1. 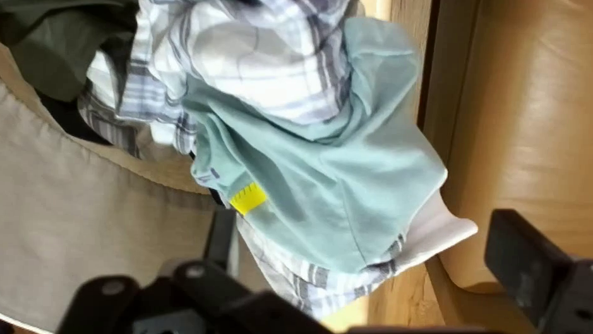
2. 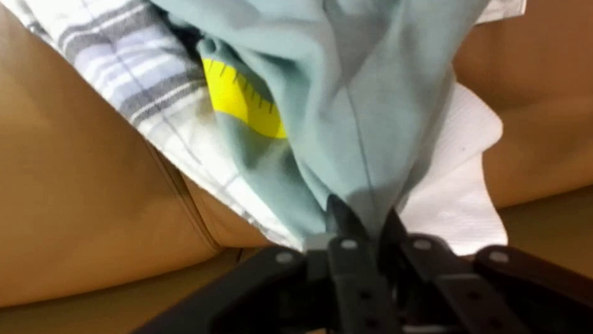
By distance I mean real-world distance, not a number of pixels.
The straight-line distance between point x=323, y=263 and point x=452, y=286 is 0.036 m.
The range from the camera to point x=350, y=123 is 0.155 m.
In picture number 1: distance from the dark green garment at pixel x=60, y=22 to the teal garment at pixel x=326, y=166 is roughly 0.322 m
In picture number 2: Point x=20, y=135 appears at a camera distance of 0.531 m.
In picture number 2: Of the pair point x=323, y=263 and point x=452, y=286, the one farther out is point x=323, y=263.
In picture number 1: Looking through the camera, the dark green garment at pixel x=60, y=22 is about 0.435 m away.
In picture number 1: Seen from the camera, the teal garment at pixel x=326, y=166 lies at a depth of 0.270 m.
